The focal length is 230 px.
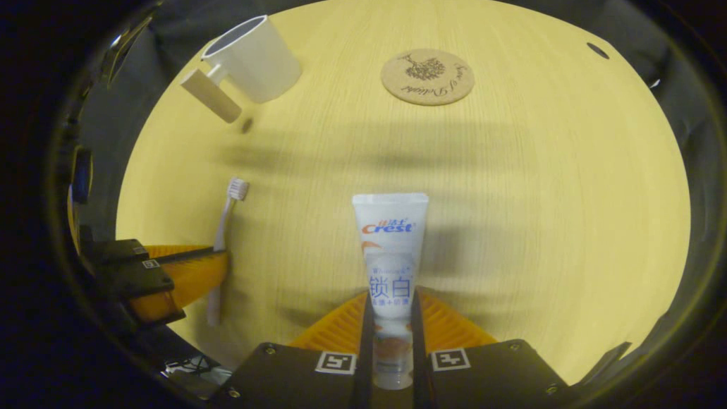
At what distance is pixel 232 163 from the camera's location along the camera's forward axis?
0.694ft

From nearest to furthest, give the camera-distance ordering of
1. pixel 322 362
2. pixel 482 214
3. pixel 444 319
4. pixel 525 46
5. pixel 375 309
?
1. pixel 322 362
2. pixel 444 319
3. pixel 375 309
4. pixel 482 214
5. pixel 525 46

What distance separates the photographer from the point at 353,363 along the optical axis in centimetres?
6.5

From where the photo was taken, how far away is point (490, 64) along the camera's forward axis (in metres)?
0.17

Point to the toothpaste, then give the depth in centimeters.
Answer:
[389, 268], 11.5 centimeters

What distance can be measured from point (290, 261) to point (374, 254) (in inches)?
3.55

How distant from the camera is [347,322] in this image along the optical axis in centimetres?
10.6

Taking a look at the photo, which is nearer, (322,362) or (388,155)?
(322,362)

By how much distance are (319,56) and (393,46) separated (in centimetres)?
9.3

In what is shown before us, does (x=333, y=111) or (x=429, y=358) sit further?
(x=333, y=111)

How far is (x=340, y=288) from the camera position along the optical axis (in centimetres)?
16.0

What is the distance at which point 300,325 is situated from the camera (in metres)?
0.16

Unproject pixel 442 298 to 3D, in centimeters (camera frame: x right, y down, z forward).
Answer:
(5.4, 7.6, 14.1)

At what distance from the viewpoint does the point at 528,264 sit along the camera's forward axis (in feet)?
0.42

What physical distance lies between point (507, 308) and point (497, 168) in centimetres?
12.2

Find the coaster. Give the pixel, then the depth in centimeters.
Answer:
[427,77], 17.7 centimeters

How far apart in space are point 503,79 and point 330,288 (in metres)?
0.27

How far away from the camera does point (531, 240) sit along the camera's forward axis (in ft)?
0.43

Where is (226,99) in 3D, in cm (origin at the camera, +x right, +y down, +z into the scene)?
(-13.4, -11.0, 16.5)
